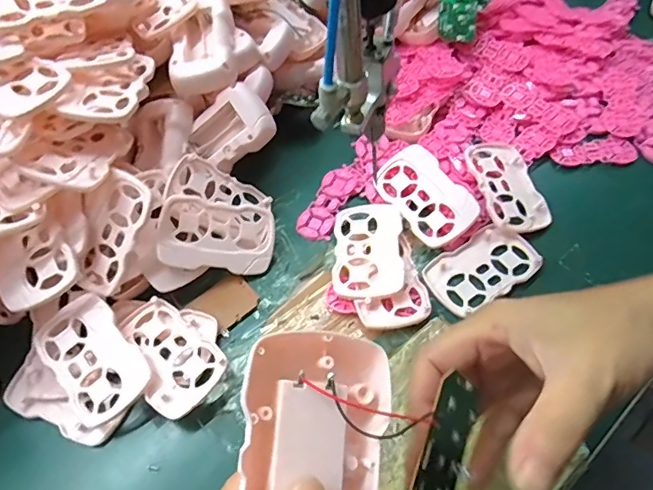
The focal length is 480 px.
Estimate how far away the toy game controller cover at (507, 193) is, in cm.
41.4
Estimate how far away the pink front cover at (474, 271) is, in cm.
38.0
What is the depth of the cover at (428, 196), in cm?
40.4
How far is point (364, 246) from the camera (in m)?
0.377
